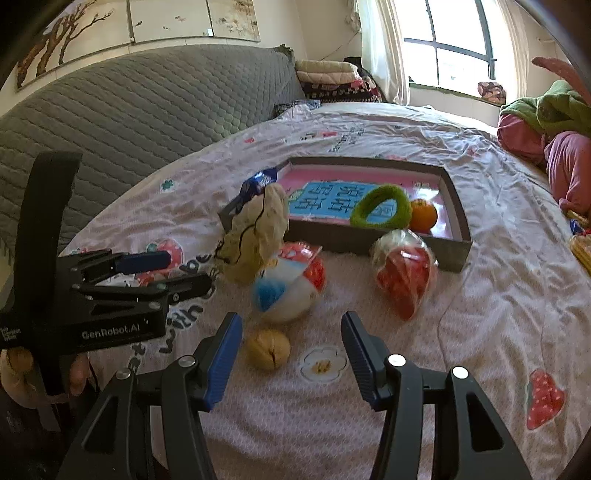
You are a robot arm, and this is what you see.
Which is the far one, the spot at (387, 130) or the spot at (421, 322)?
Answer: The spot at (387, 130).
Where along the depth axis is the spot at (195, 109), counting from the camera?
Answer: Around 75.7 cm.
Give me the depth of the spot at (133, 249).
Answer: Around 29.4 cm.
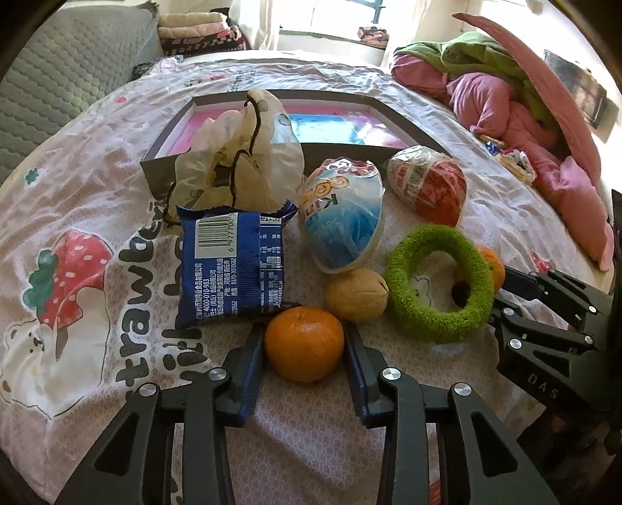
Which is the far one, the spot at (242, 432) or the spot at (156, 118)?
Answer: The spot at (156, 118).
Where along the depth axis is the spot at (344, 378), counting from the camera?
Answer: Around 10.6 cm.
Give me the depth of the spot at (320, 443).
Answer: Around 8.5 cm.
